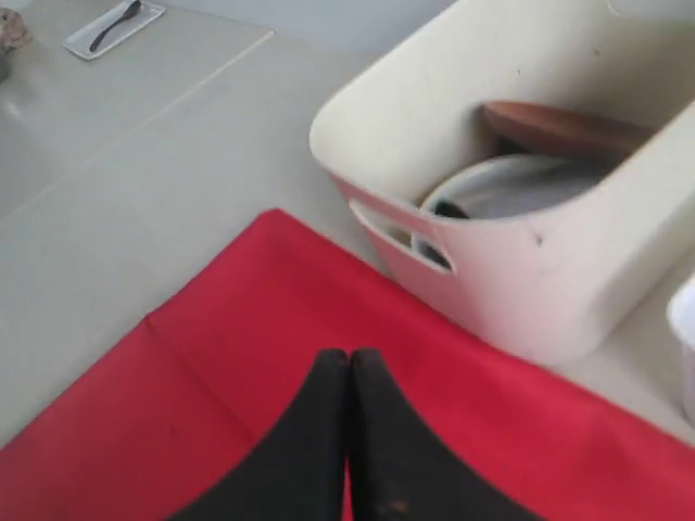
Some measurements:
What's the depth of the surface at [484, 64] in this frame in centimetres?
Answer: Estimated at 38.2 cm.
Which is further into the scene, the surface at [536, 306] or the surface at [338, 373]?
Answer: The surface at [536, 306] is further away.
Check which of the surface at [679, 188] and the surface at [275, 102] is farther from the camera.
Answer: The more distant is the surface at [275, 102].
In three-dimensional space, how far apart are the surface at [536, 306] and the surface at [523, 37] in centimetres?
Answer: About 22.6 cm, straight-line.
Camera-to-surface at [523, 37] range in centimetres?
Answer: 39.0 cm, roughly.
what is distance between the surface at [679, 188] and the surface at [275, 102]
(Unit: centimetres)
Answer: 48.6 cm or so.
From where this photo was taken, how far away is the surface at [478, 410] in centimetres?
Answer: The depth is 29.8 cm.
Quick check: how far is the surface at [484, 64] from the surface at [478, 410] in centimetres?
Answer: Approximately 23.6 cm.
